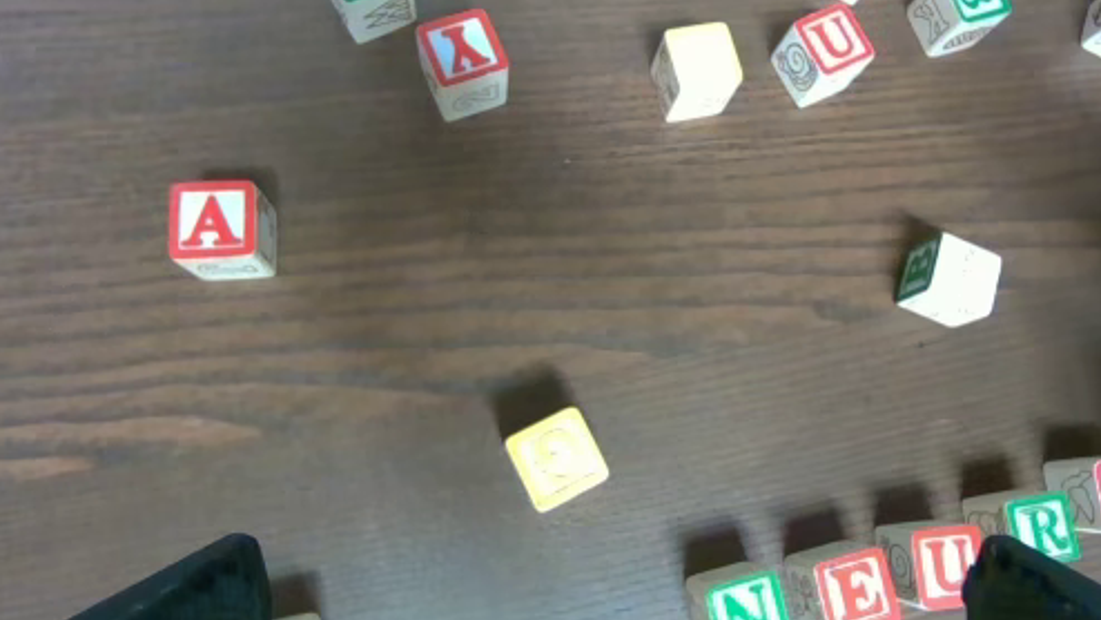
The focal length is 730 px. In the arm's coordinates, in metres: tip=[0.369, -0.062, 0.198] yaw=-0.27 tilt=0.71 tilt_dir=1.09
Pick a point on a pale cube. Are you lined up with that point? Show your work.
Pale cube: pixel (950, 268)
Where the gripper would land if it went straight down: (516, 524)
Offset right in the picture ≈ 0.181 m
Offset up in the picture ≈ 0.109 m
Picture right, in the arm's axes = (cos(yaw), sin(yaw)) = (cos(-0.27), sin(-0.27)) = (0.964, -0.267)
Picture up, in the arm's axes = (-sin(yaw), cos(yaw)) = (0.267, 0.964)
Move = offset right × picture right + offset up × picture up = 0.181 × (0.964, -0.267) + 0.109 × (0.267, 0.964) = (0.204, 0.057) m
Target = tip + move = (0.369, -0.062) + (0.204, 0.057) = (0.573, -0.005) m
Length of the move = √(0.204² + 0.057²) = 0.212 m
Lined up (within 0.02 m)? 0.212 ≥ 0.02, so no
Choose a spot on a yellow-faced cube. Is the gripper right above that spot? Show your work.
Yellow-faced cube: pixel (558, 462)
Where the gripper would land if it went straight down: (516, 524)
Offset right in the picture ≈ 0.013 m
Offset up in the picture ≈ 0.023 m
Picture right, in the arm's axes = (cos(yaw), sin(yaw)) = (cos(-0.27), sin(-0.27)) = (0.964, -0.267)
Picture up, in the arm's axes = (-sin(yaw), cos(yaw)) = (0.267, 0.964)
Move = offset right × picture right + offset up × picture up = 0.013 × (0.964, -0.267) + 0.023 × (0.267, 0.964) = (0.019, 0.019) m
Target = tip + move = (0.369, -0.062) + (0.019, 0.019) = (0.388, -0.043) m
Length of the move = √(0.019² + 0.019²) = 0.027 m
Lined up (within 0.02 m)? 0.027 ≥ 0.02, so no
